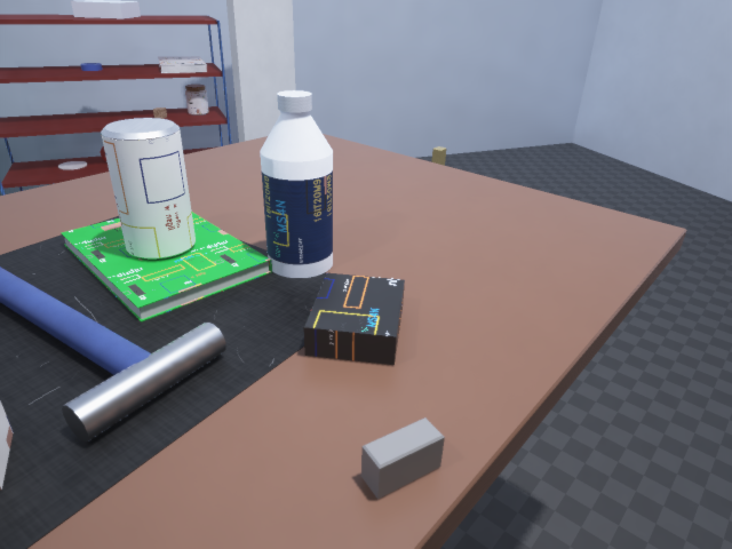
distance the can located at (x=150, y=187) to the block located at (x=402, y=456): 32.9 cm
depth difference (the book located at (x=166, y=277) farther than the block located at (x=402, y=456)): 18.8 cm
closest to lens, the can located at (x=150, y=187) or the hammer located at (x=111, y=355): The hammer
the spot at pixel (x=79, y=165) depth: 196.3 cm
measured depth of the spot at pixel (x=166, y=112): 196.8 cm
